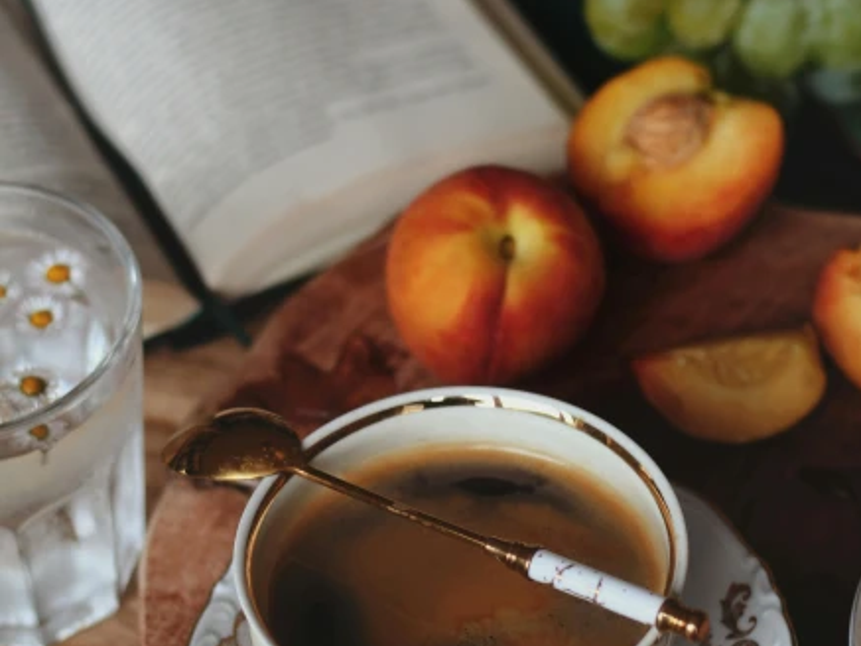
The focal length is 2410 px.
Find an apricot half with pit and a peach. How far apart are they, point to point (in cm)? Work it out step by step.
Apricot half with pit: at (674, 158), depth ≈ 67.6 cm
Peach: at (493, 274), depth ≈ 64.3 cm
Gap across the image ≈ 6.1 cm
Depth gap = 67.6 - 64.3 = 3.3 cm
Distance = √(gap across the image² + depth gap²) = √(6.1² + 3.3²) = 6.9 cm
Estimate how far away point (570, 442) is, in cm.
58.2
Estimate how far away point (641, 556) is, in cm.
56.5
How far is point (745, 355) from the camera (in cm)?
66.0
